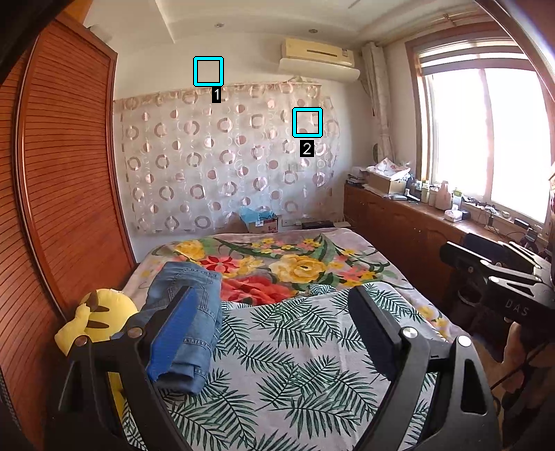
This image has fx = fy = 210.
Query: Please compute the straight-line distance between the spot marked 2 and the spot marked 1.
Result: 1.04 m
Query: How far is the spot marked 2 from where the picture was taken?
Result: 1.81 m
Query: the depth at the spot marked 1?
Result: 1.46 m
